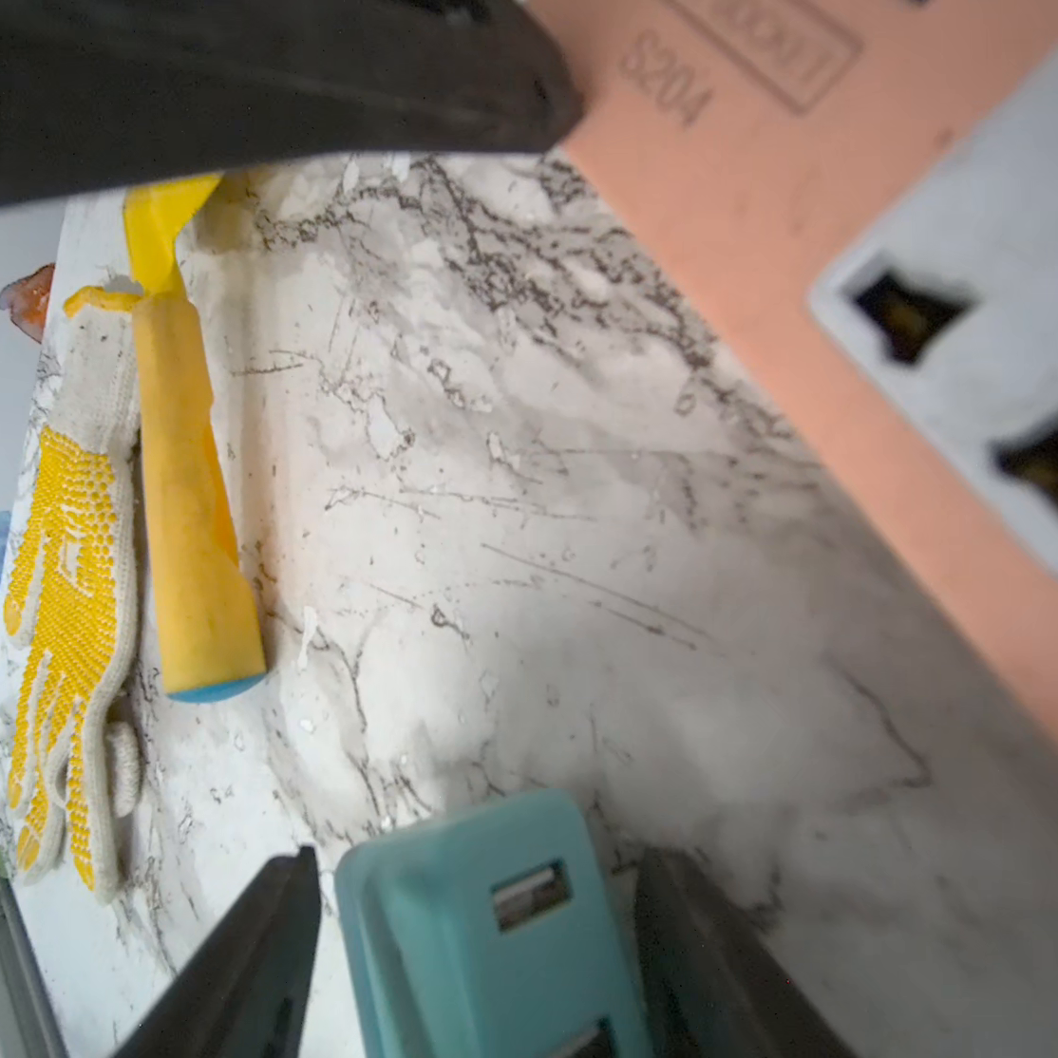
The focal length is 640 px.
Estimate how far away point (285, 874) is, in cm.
9.1
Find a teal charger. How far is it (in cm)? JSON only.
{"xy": [496, 994], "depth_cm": 8.3}
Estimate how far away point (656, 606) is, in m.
0.10
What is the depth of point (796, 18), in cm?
6.5
